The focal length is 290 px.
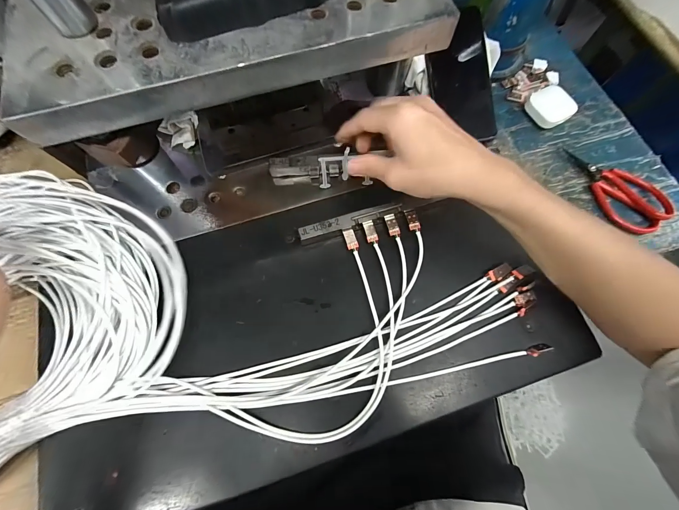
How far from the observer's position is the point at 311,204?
13.48 inches

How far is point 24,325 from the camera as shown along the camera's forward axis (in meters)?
0.325

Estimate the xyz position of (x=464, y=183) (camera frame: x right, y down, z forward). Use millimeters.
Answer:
(103, -58, 235)

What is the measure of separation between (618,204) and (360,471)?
53.2 cm

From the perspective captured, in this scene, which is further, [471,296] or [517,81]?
[517,81]

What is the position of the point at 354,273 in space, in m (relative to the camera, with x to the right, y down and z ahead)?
(0.016, 0.021, 0.316)

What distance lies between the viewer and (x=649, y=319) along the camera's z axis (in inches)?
9.14

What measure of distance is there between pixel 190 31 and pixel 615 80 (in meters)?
1.476

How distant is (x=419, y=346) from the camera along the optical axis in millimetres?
285

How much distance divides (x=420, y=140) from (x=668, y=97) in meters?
1.221

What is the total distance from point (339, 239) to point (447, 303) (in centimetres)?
13.5

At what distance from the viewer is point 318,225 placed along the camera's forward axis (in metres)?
0.312

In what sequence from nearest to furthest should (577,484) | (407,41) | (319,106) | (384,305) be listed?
(407,41), (384,305), (319,106), (577,484)

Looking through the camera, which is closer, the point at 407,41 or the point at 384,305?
the point at 407,41

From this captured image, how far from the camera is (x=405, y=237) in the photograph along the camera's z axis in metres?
0.317

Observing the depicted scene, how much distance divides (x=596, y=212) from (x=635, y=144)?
117mm

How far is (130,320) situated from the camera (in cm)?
26.2

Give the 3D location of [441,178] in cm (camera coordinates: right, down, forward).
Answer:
(8.6, -6.4, 24.0)

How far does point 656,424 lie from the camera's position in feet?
0.787

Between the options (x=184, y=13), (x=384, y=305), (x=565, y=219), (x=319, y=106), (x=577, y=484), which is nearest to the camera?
(x=184, y=13)

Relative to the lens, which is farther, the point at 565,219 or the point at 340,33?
the point at 565,219

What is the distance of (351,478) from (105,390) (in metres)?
0.405

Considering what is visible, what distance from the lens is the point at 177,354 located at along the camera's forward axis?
0.280m
